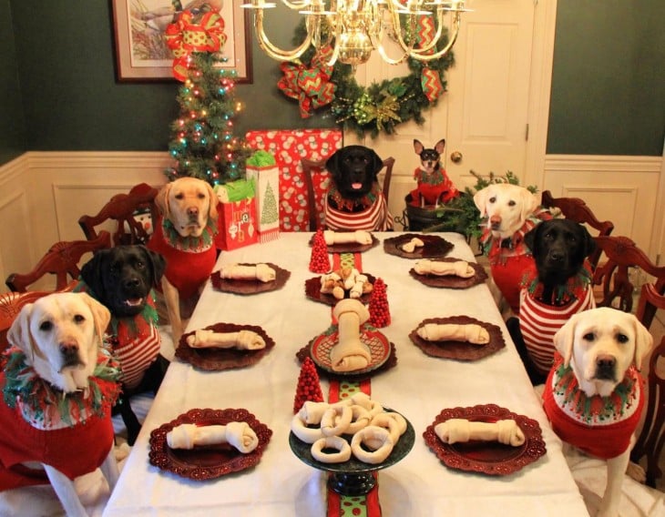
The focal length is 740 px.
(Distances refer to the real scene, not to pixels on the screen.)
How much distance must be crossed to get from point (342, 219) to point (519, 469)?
6.98ft

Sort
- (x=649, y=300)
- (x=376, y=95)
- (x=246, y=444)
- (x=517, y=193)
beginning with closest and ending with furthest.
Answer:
(x=246, y=444)
(x=649, y=300)
(x=517, y=193)
(x=376, y=95)

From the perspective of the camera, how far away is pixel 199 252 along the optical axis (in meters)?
3.07

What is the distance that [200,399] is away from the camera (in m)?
2.10

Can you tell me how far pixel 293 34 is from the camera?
4371 mm

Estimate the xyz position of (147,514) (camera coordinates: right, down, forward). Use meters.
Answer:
(-0.41, 0.57, 1.66)

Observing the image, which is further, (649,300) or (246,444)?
(649,300)

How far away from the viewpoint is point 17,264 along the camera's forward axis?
14.2 feet

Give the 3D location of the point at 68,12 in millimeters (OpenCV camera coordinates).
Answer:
(-1552, -1450, 4363)

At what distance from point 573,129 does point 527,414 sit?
2.96 m

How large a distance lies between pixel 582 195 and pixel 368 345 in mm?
2892

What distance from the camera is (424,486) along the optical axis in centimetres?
173

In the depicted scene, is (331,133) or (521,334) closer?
(521,334)

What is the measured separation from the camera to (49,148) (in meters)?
4.57

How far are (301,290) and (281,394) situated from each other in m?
0.76

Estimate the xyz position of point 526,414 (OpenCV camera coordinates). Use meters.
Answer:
(0.52, 0.42, 2.00)

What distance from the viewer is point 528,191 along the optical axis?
3.09 meters

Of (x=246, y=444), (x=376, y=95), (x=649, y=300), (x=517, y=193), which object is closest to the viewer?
(x=246, y=444)

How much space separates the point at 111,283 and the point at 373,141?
2462mm

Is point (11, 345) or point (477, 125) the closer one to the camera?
point (11, 345)

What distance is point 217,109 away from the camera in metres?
4.04

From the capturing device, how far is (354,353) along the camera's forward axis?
2.15 metres

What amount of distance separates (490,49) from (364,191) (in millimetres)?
1379
